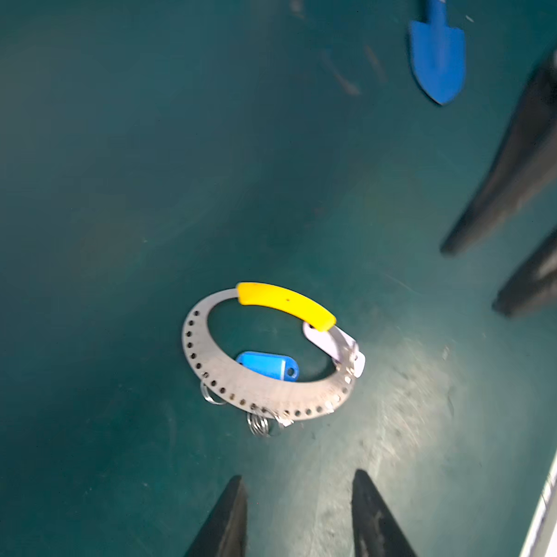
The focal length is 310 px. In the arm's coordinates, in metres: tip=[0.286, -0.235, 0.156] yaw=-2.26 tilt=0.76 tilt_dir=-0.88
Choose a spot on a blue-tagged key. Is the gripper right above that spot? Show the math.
Blue-tagged key: pixel (277, 366)
Going straight down, the gripper lands at: (266, 426)
Error right in the image ≈ 0.007 m
Error up in the image ≈ 0.040 m
Image right, in the arm's axes = (cos(yaw), sin(yaw)) = (cos(-2.26), sin(-2.26)) = (-0.636, -0.772)
Image up, in the arm's axes = (-sin(yaw), cos(yaw)) = (0.772, -0.636)
Move = error right × image right + error up × image up = 0.007 × (-0.636, -0.772) + 0.040 × (0.772, -0.636) = (0.026, -0.031) m
New position = tip + move = (0.286, -0.235) + (0.026, -0.031) = (0.312, -0.266) m
Length of the move = √(0.026² + (-0.031)²) = 0.040 m
Lined up (within 0.02 m)? 0.040 ≥ 0.02, so no
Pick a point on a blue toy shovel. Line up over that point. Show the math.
Blue toy shovel: pixel (438, 41)
Going straight down, the gripper lands at: (266, 426)
Error right in the image ≈ 0.177 m
Error up in the image ≈ 0.362 m
Image right, in the arm's axes = (cos(yaw), sin(yaw)) = (cos(-2.26), sin(-2.26)) = (-0.636, -0.772)
Image up, in the arm's axes = (-sin(yaw), cos(yaw)) = (0.772, -0.636)
Move = error right × image right + error up × image up = 0.177 × (-0.636, -0.772) + 0.362 × (0.772, -0.636) = (0.167, -0.367) m
New position = tip + move = (0.286, -0.235) + (0.167, -0.367) = (0.453, -0.602) m
Length of the move = √(0.167² + (-0.367)²) = 0.403 m
Lined up before moving (within 0.02 m)? 0.403 ≥ 0.02, so no
